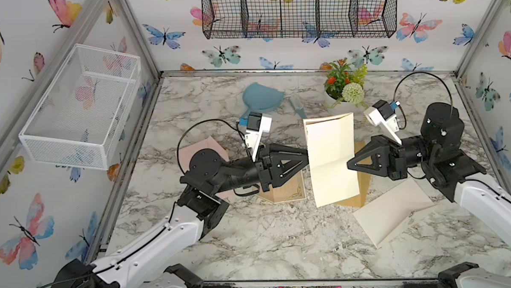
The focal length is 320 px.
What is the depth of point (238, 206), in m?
0.91
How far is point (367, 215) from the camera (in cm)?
89.0
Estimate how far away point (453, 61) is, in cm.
121.9
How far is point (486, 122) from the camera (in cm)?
113.2
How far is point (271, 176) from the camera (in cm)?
61.0
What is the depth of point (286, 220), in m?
0.89
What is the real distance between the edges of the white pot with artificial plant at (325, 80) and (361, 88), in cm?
12.1
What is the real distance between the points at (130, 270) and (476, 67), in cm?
124.8
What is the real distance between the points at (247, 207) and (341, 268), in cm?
29.6
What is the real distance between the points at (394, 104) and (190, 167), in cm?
40.3
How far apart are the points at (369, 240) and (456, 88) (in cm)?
68.0
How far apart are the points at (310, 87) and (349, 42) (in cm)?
21.9
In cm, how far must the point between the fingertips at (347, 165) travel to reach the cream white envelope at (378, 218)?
33.3
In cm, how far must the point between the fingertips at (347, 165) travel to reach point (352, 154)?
2.7
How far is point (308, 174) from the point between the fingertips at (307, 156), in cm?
4.1
